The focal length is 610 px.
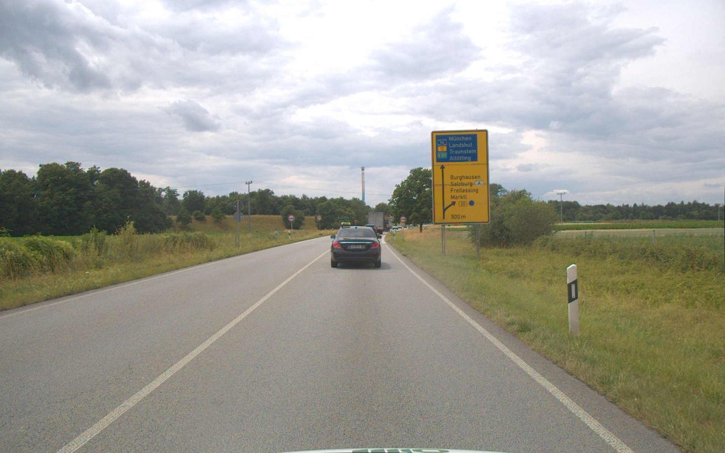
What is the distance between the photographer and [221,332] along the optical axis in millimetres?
8906

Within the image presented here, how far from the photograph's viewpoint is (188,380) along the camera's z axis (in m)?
6.09

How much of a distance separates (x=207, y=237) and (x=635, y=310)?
116ft

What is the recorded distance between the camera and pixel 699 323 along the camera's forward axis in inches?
421

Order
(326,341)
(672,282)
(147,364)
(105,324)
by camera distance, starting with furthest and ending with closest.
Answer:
(672,282)
(105,324)
(326,341)
(147,364)

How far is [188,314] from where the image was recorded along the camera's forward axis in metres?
10.5

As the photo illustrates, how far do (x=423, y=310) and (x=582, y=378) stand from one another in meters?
5.17

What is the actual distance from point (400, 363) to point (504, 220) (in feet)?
107

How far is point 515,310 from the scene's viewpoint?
10514 millimetres

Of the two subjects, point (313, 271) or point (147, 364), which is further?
point (313, 271)

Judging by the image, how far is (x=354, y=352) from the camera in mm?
7527

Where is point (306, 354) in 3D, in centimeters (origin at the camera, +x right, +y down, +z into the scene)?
(-75, 153, 741)

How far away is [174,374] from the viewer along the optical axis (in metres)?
6.32

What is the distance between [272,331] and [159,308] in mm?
3499

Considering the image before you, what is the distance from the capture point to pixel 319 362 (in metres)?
7.00

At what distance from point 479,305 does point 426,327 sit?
7.87ft

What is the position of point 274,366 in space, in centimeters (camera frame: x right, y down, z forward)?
(-103, 151, 671)

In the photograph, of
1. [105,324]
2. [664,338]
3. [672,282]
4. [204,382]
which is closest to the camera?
[204,382]

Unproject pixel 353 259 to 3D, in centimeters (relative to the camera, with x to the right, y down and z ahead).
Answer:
(-51, 120, 2062)

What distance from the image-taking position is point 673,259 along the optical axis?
63.4 ft

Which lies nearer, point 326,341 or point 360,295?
point 326,341

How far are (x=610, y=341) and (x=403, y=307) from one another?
13.9 ft

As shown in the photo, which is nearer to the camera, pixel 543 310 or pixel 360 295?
pixel 543 310
